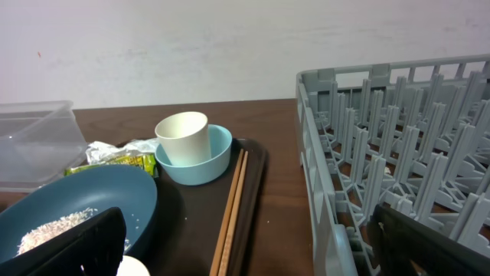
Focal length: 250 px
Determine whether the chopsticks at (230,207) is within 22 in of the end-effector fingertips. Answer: yep
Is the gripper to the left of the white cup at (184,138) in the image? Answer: nope
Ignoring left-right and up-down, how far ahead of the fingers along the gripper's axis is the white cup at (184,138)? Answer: I'd say 8.8 in.
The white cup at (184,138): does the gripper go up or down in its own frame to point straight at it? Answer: To aim directly at the white cup at (184,138), the end effector must shift, in its own frame, down.
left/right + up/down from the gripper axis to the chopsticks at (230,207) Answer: The gripper should go 0.7 in to the left and 5.7 in down.
